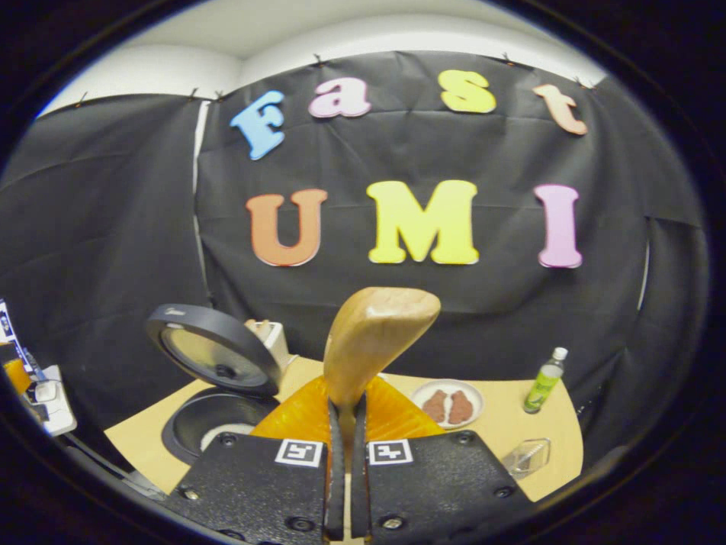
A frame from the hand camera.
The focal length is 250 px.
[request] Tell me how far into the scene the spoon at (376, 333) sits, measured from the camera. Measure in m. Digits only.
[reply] 0.084
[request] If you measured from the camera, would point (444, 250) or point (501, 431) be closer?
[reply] point (501, 431)
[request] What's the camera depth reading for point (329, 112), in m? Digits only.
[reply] 0.714
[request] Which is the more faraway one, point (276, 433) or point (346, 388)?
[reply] point (346, 388)
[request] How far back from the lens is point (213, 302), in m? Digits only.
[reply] 0.935
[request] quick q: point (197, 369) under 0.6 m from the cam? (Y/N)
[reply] Y
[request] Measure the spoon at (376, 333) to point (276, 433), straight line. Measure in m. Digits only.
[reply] 0.063
